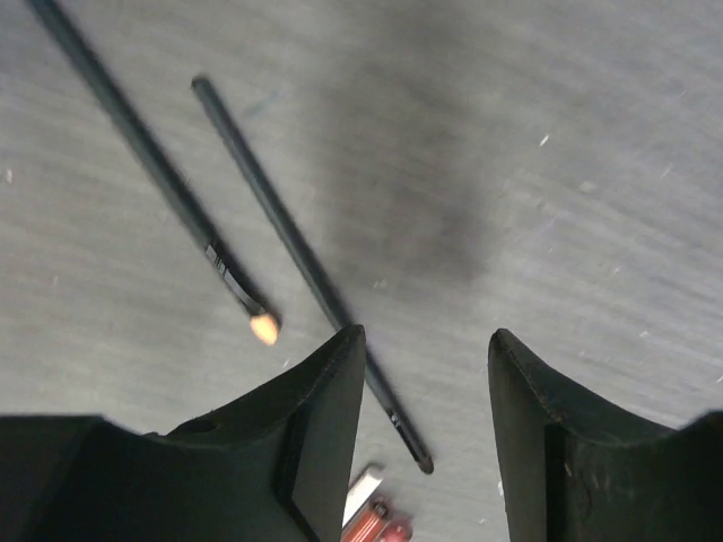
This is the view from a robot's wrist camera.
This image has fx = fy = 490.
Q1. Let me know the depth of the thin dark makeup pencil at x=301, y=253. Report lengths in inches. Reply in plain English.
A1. About 6.4 inches.

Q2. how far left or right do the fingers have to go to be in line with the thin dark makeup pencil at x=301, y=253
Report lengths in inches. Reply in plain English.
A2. Something like 1.6 inches left.

